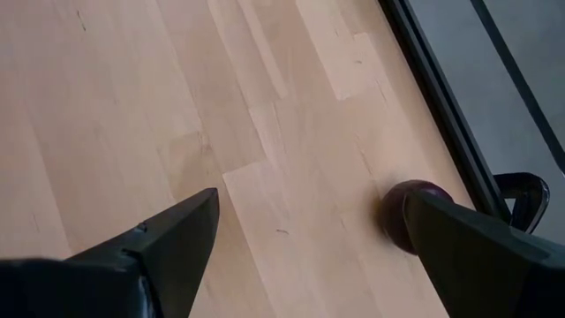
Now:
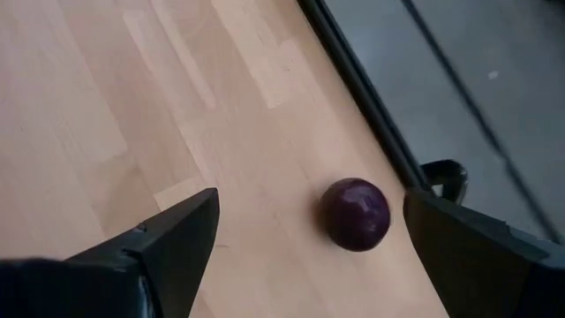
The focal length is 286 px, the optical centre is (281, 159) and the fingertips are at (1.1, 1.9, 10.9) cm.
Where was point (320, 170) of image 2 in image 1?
[384, 167]
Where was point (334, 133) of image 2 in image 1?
[401, 132]
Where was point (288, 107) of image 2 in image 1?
[356, 100]
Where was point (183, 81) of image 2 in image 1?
[257, 67]
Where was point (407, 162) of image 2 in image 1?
[478, 170]
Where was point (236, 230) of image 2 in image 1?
[296, 218]
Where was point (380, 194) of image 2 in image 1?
[448, 200]
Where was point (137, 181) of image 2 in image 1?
[208, 159]
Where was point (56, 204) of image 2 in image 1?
[136, 171]
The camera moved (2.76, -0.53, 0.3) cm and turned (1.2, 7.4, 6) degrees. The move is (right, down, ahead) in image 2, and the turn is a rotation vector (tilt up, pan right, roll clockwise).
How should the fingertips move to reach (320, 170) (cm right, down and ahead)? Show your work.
In image 1: (384, 167)
Lens distortion: small
Corrected for the turn = (384, 167) rotated by (-1.2, -7.4, -6) degrees = (345, 164)
Shift in x = 345 - 320 = 25 px
Pixels from centre = 345 - 281 = 64 px
Depth = (focal length * move right - pixels from centre * move ahead) / shift = (286 * 2.76 - 64 * 0.3) / 25 = (789.36 - 19.2) / 25 = 770.16 / 25 = 30.8 cm
Right of the camera = (x - centre x) * depth / focal length = (320 - 281) * 30.8 / 286 = 4.2 cm
Down from the camera = (y - centre y) * depth / focal length = (170 - 159) * 30.8 / 286 = 1.2 cm
From the fingertips = (right, down, depth) - fingertips = (4.2, 1.2, 30.8) - (1.1, 1.9, 10.9) = (3.1, -0.7, 19.9) cm
Between the fingers? no
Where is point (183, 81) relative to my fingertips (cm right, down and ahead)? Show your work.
In image 1: (257, 67)
Lens distortion: small
Corrected for the turn = (257, 67) rotated by (-1.2, -7.4, -6) degrees = (210, 77)
Shift in x = 210 - 183 = 27 px
Pixels from centre = 210 - 281 = -71 px
Depth = (focal length * move right - pixels from centre * move ahead) / shift = (286 * 2.76 - (-71) * 0.3) / 27 = (789.36 - (-21.3)) / 27 = 810.66 / 27 = 30.0 cm
Right of the camera = (x - centre x) * depth / focal length = (183 - 281) * 30.0 / 286 = -10.3 cm
Down from the camera = (y - centre y) * depth / focal length = (81 - 159) * 30.0 / 286 = -8.2 cm
From the fingertips = (right, down, depth) - fingertips = (-10.3, -8.2, 30.0) - (1.1, 1.9, 10.9) = (-11.4, -10.1, 19.1) cm
Between the fingers? no
